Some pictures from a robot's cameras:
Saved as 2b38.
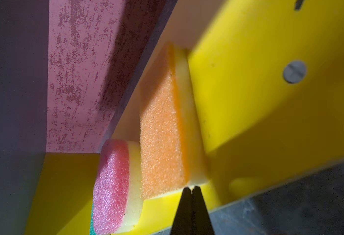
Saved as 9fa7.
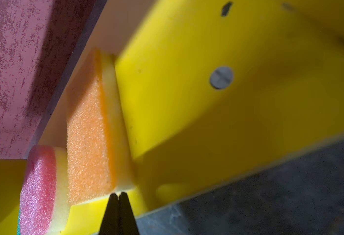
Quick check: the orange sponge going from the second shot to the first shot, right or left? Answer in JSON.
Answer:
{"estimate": "right"}
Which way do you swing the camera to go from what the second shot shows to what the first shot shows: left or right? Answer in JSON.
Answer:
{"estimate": "left"}
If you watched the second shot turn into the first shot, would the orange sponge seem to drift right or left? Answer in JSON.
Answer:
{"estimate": "right"}
